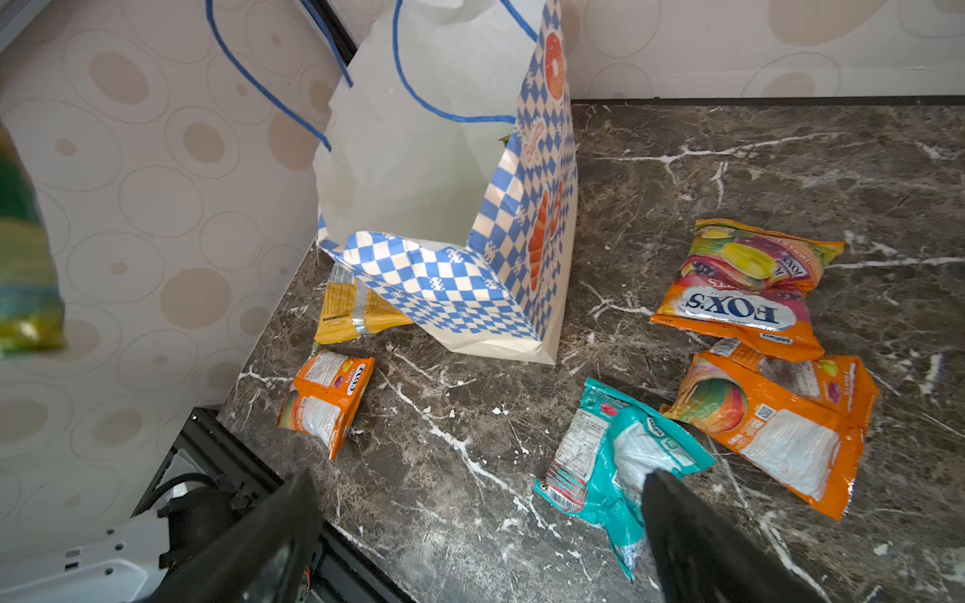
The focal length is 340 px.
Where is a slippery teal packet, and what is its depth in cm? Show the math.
Location: (618, 442)
Edge pixels: (581, 519), (656, 412)
Span in pixels = sqrt((656 - 581)**2 + (519 - 412)**2) = 131 px
True span ~ 12.5 cm
Depth = focal length * true span / span in pixels = 340 * 12.5 / 131 = 32.4 cm
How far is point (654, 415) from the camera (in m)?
0.34
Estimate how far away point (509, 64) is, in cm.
36.5
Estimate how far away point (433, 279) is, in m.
0.25
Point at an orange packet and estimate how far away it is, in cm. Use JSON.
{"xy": [319, 407], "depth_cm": 48.4}
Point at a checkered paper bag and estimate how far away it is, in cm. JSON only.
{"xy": [410, 177], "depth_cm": 37.8}
